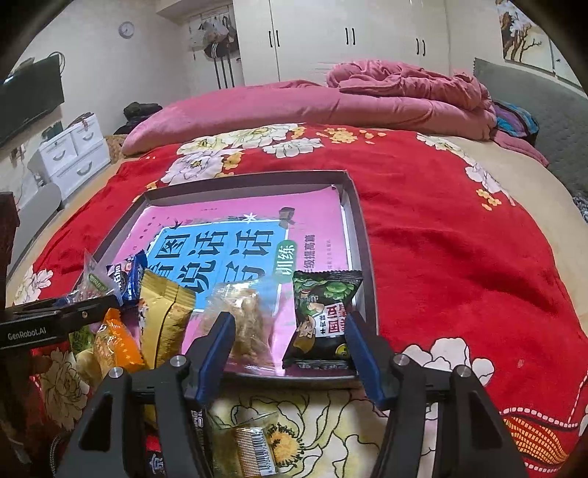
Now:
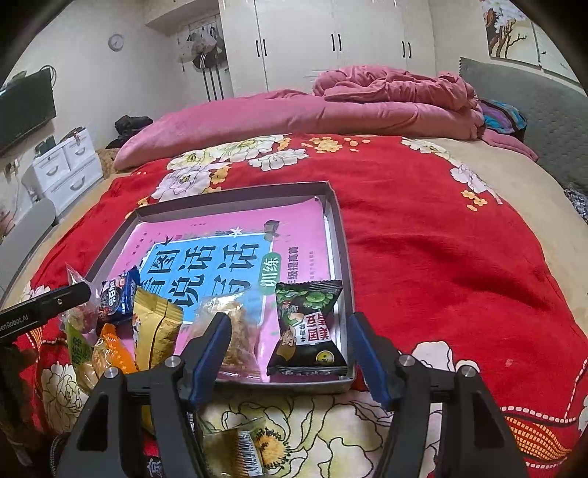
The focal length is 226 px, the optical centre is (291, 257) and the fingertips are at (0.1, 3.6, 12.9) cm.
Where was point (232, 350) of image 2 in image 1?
[246, 340]
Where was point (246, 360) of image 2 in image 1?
[261, 351]
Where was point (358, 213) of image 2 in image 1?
[374, 204]
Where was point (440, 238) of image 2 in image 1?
[455, 234]
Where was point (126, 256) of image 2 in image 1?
[133, 240]
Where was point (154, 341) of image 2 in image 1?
[162, 328]
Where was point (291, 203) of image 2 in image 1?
[307, 190]
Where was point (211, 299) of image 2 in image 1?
[224, 286]
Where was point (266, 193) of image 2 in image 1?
[281, 179]
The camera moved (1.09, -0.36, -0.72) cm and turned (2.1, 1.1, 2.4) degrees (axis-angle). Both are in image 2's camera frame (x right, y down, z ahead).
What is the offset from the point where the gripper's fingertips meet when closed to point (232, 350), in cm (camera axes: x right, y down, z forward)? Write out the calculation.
Same point in image 1: (246, 340)
Lens distortion: too large to triangulate
Estimated depth ≈ 13.6 cm
Right of the camera ≈ -3.9 cm
Down from the camera ≈ 6.1 cm
Offset = (right, down, depth) - fingertips = (-3.9, 6.1, 13.6) - (0.1, 3.6, 12.9) = (-4.0, 2.5, 0.7) cm
Would the fingertips close on that exact spot? no
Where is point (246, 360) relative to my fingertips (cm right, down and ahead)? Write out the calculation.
Same point in image 1: (261, 351)
Lens distortion: too large to triangulate
Estimated depth ≈ 13.7 cm
Right of the camera ≈ -3.0 cm
Down from the camera ≈ 6.8 cm
Offset = (right, down, depth) - fingertips = (-3.0, 6.8, 13.7) - (0.1, 3.6, 12.9) = (-3.1, 3.2, 0.8) cm
Would the fingertips close on that exact spot? no
